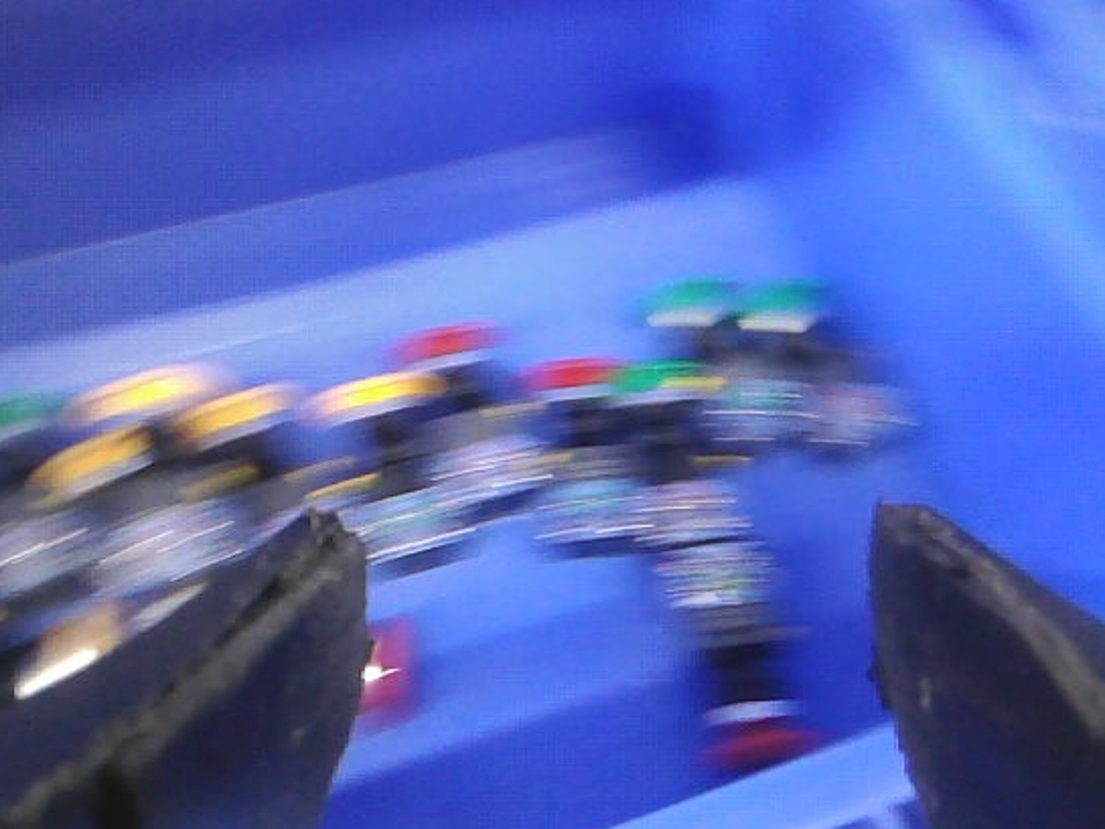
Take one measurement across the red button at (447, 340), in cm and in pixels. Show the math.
True size ≈ 4.5 cm
Opposite edges: (393, 352), (494, 331)
Size in the image = √((494 - 393)² + (352 - 331)²) = 103 px
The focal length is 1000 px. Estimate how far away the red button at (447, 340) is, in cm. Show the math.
Distance from the camera = focal length × true size / size in the image = 1000 × 4.5 / 103 = 43.7 cm
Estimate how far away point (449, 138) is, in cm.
45.8
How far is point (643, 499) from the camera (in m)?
0.39
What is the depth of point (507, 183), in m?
0.48
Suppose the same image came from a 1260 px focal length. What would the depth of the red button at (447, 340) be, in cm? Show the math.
Distance from the camera = focal length × true size / size in the image = 1260 × 4.5 / 103 = 55.0 cm
